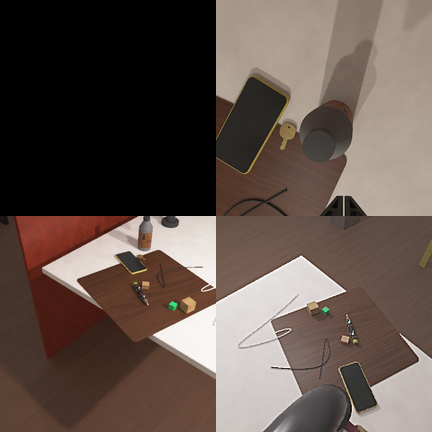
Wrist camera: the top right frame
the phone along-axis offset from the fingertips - 207 millimeters
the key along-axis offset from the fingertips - 210 millimeters
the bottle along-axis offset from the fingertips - 78 millimeters
